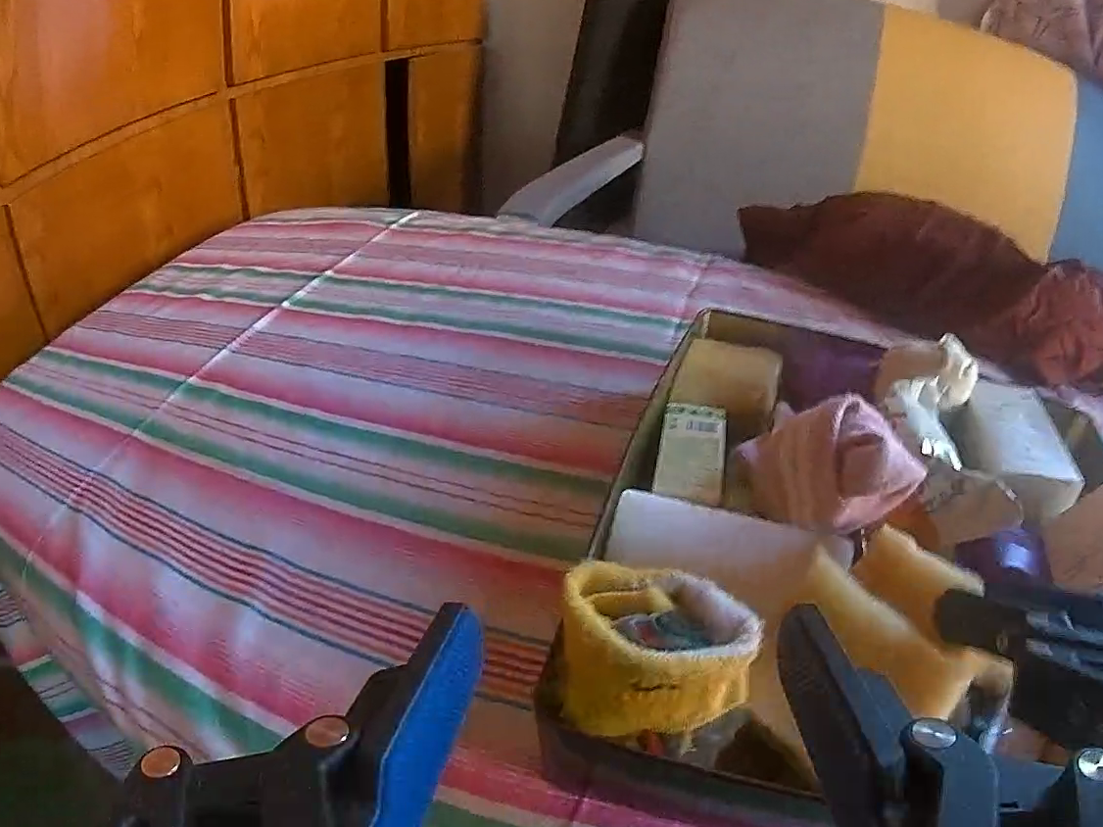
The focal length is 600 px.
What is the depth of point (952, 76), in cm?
75.4
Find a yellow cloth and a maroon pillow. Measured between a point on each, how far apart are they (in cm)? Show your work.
Yellow cloth: pixel (622, 690), depth ≈ 15.8 cm
Maroon pillow: pixel (927, 269), depth ≈ 43.9 cm
Difference in the image plane ≈ 33.0 cm
Depth difference = 43.9 - 15.8 = 28.1 cm
Straight-line distance = sqrt(difference in the image plane^2 + depth difference^2) = sqrt(33.0^2 + 28.1^2) = 43.3 cm
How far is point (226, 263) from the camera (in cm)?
49.9
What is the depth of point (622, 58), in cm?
95.5
